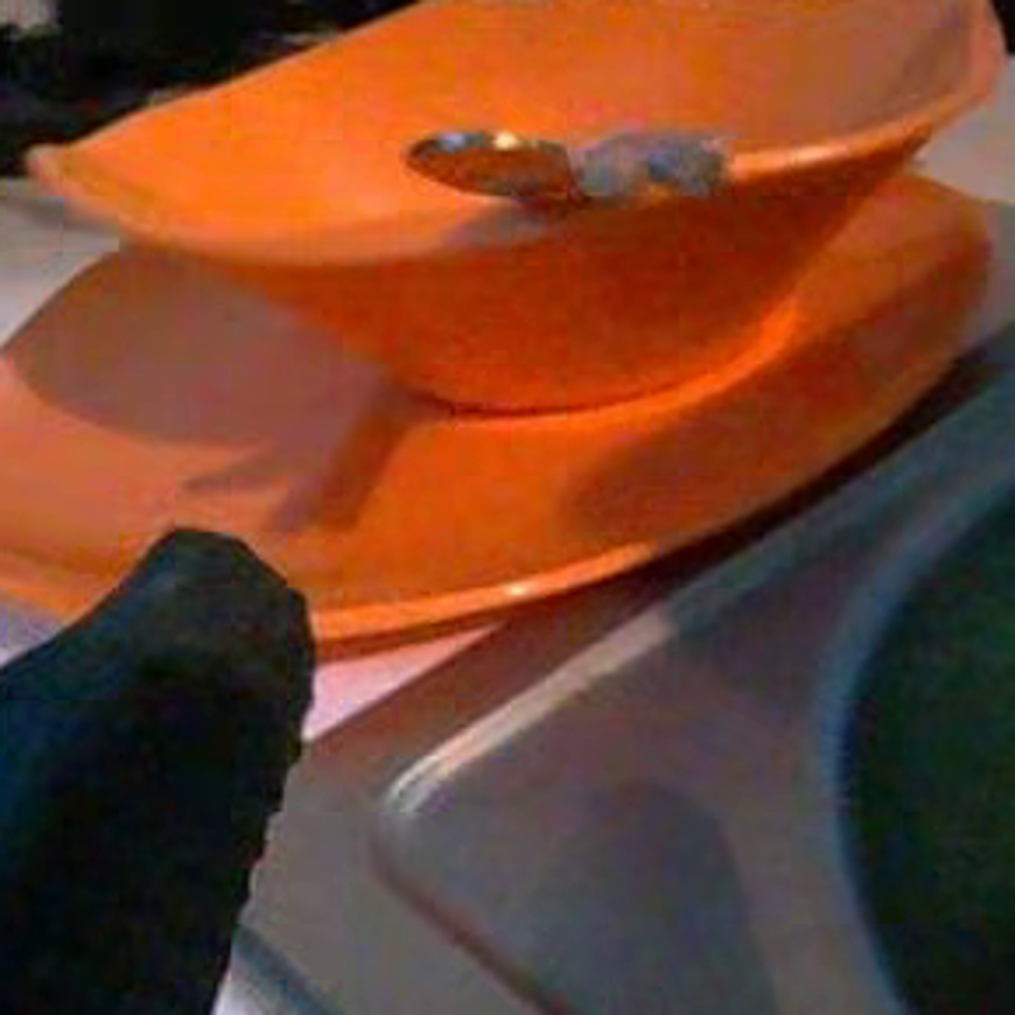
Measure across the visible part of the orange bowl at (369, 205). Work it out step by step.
Actual size ≈ 14.4 cm
Edge pixels: (87, 216), (874, 187)
Size in pixels = √((874 − 87)² + (216 − 187)²) = 788 px
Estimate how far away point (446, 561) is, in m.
0.243
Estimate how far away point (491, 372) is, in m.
0.270
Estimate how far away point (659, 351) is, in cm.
27.2
